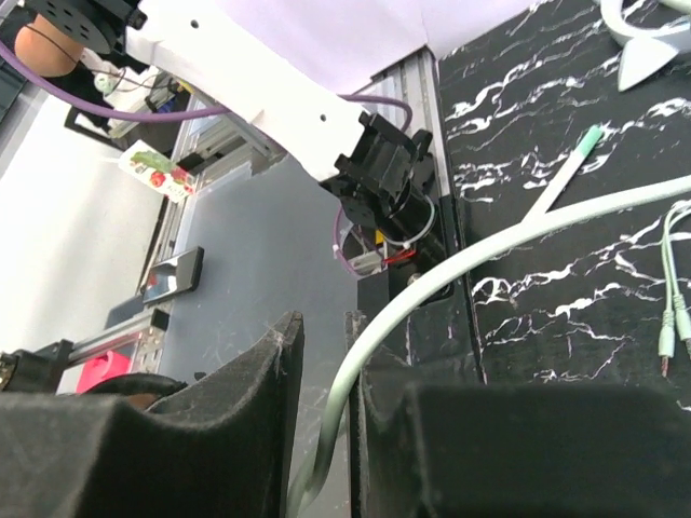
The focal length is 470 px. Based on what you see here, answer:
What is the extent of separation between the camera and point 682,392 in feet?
1.028

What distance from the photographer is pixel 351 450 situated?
443 mm

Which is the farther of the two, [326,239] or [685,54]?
[326,239]

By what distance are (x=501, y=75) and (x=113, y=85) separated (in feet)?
3.486

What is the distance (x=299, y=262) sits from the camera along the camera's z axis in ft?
2.062

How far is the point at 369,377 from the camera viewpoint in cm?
8.9

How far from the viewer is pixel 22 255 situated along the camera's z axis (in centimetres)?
200.2

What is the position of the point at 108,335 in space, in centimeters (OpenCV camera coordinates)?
(-41.7, 13.4, 81.7)

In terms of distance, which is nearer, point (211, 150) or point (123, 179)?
point (211, 150)

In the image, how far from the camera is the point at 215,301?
27.87 inches

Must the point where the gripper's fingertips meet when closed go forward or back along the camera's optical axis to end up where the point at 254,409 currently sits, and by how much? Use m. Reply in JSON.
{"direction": "back", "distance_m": 0.070}

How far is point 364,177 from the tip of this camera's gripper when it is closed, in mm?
275

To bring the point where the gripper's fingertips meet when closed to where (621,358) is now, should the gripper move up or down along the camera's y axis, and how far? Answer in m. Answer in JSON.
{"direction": "down", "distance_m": 0.055}

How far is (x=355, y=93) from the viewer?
0.749 meters

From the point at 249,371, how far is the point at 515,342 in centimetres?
35.3

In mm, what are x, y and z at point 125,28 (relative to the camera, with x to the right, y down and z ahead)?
(-163, -171, 346)

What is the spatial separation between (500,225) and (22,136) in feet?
7.828

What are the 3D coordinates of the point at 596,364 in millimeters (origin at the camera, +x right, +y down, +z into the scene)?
(191, 80, 354)

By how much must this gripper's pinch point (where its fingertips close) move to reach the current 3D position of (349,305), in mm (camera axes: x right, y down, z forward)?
(12, 35, 387)

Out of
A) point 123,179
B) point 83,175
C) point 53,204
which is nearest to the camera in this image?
point 53,204

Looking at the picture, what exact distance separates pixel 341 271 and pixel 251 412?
497mm

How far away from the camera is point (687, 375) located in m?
0.316

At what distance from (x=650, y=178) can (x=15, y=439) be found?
468 mm

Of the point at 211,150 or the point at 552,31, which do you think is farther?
the point at 211,150

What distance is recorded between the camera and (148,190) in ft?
8.487

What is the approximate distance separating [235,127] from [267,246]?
0.740ft

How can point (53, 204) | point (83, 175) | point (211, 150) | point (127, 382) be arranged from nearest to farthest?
point (127, 382) < point (211, 150) < point (53, 204) < point (83, 175)
